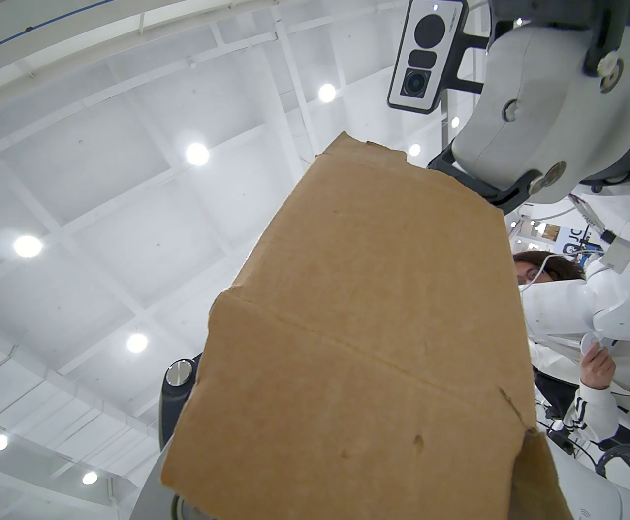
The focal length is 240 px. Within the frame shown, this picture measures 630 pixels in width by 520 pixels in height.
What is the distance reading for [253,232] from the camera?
4.35 metres

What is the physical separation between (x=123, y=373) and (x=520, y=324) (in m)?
6.01

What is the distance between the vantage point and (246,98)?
3584mm

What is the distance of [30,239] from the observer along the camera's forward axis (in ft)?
10.49

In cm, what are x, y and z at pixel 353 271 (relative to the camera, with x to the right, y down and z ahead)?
(1.5, 0.4, 6.5)

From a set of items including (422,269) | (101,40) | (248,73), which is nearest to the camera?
(422,269)

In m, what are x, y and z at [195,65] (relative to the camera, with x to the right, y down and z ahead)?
(-1.401, -2.680, 3.226)

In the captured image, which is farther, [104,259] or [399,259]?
[104,259]

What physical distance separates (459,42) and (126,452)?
7610 millimetres

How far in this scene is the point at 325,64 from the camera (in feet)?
11.87

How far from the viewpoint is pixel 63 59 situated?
2595mm

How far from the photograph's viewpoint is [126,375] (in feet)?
14.95

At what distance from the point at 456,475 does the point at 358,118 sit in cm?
482.3

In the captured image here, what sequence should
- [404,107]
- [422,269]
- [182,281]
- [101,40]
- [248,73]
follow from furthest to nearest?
1. [182,281]
2. [248,73]
3. [101,40]
4. [404,107]
5. [422,269]

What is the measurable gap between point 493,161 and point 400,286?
7.7 centimetres

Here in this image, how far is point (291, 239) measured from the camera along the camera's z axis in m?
0.07

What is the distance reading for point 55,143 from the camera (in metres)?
2.98

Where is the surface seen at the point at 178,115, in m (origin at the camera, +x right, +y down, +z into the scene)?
(-1.695, -2.044, 3.405)

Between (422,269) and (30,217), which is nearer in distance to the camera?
(422,269)

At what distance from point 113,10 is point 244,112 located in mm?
1812

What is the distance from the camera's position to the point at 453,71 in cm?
14.1

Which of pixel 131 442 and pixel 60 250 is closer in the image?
pixel 60 250

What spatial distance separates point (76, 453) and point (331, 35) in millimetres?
9121
